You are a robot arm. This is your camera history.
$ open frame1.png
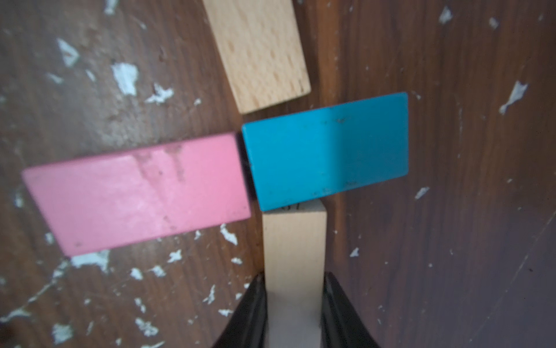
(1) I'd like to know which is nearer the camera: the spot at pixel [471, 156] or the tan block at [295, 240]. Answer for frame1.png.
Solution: tan block at [295, 240]
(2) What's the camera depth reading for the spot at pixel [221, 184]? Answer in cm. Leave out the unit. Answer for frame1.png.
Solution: 6.3
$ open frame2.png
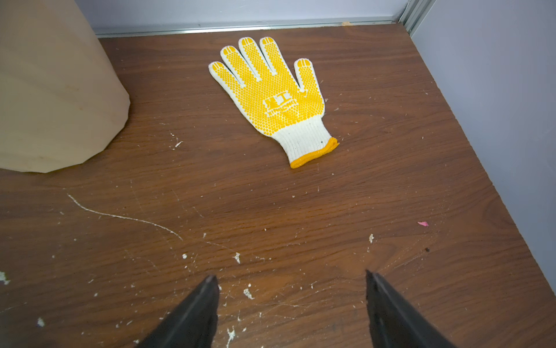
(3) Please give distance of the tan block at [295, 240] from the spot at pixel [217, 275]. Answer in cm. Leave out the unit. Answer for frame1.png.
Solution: 4.4
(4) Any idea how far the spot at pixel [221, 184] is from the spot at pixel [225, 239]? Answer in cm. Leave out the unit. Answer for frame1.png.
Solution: 3.2
